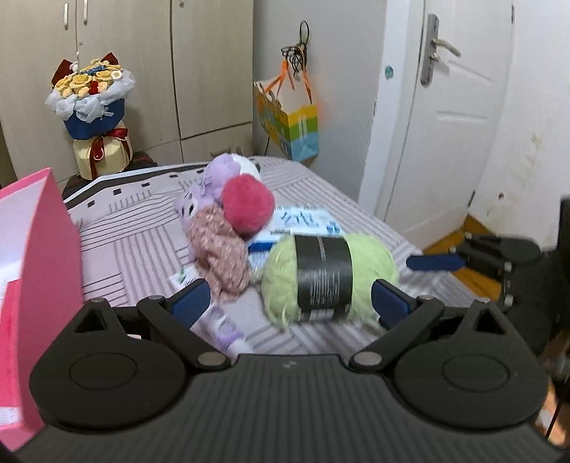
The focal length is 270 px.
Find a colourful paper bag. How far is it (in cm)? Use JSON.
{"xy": [290, 125], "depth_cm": 72.3}
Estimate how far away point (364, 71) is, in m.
0.58
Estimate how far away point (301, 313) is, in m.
0.19
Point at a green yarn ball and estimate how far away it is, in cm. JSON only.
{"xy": [327, 276], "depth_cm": 19.1}
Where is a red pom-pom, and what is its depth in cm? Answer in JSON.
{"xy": [247, 205], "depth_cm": 24.3}
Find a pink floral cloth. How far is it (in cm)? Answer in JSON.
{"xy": [221, 255], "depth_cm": 21.2}
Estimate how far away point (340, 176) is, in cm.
80.1
